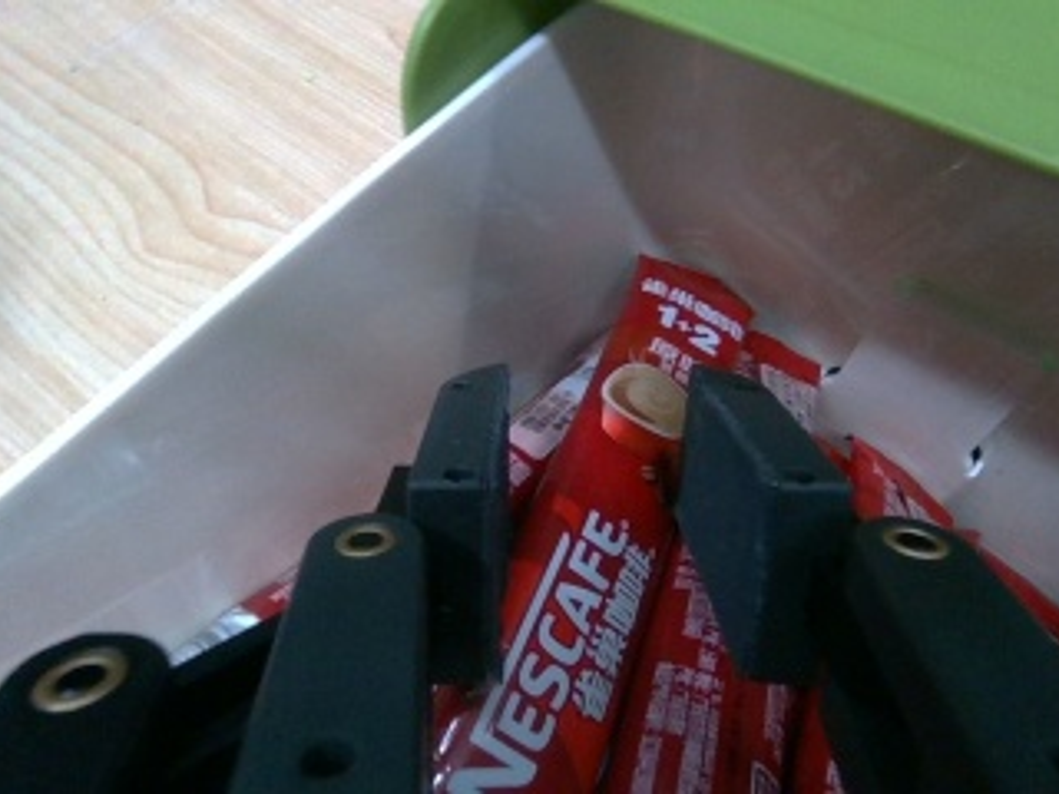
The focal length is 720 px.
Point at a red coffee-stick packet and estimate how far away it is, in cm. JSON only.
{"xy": [524, 742], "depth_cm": 7.3}
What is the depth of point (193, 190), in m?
0.262
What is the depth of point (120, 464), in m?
0.083
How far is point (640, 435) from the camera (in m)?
0.100
